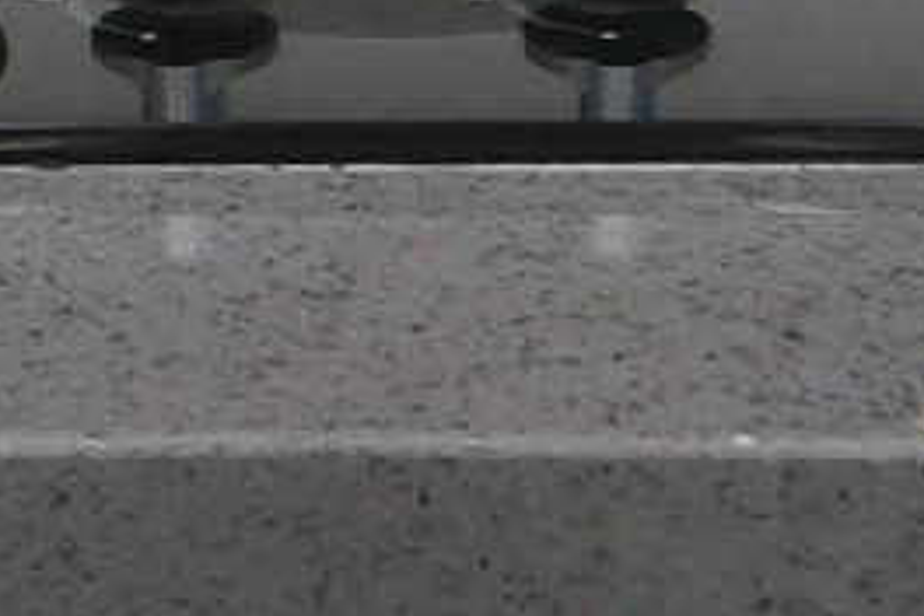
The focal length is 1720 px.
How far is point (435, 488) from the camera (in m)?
0.233
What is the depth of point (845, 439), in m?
0.233
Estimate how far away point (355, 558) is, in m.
0.238
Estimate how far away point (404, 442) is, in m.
0.232
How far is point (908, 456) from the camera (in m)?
0.233
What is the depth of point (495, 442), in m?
0.231
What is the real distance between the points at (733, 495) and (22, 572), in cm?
9.8
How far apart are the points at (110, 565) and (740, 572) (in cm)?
8.7
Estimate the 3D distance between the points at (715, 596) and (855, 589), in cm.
1.9
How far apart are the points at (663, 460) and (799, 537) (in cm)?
2.3
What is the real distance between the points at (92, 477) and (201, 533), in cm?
1.7
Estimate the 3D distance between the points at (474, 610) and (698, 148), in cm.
10.4
